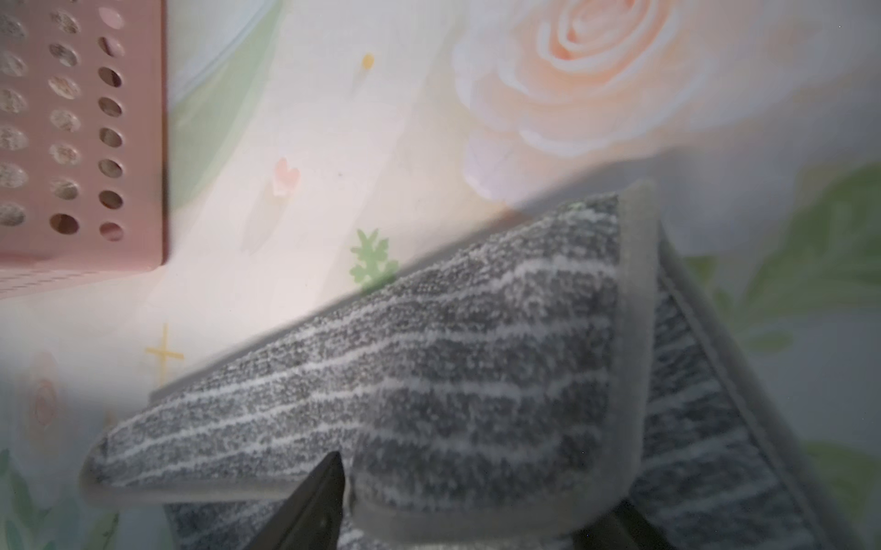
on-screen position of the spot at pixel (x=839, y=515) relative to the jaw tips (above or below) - below
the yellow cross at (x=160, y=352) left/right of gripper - left
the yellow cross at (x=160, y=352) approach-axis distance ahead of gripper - 7 cm
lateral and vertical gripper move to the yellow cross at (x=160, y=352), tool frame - 16 cm to the left; 2 cm down
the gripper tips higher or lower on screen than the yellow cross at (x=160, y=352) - lower
